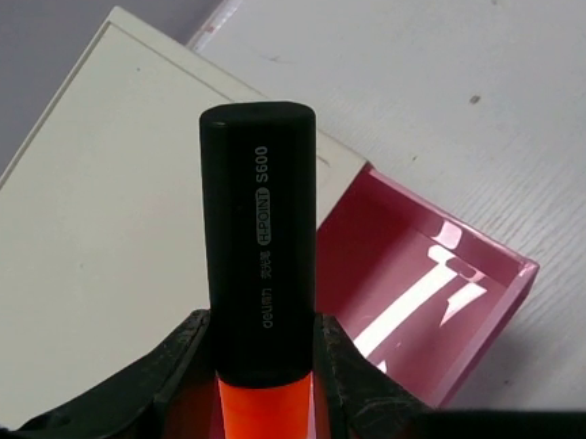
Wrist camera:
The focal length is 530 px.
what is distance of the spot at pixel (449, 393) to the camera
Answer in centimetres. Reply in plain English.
The depth of the spot at pixel (449, 393) is 18.6 cm.
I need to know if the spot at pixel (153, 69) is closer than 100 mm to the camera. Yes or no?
No.
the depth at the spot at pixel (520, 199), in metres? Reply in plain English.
The range from the camera to the spot at pixel (520, 199) is 0.342 m.
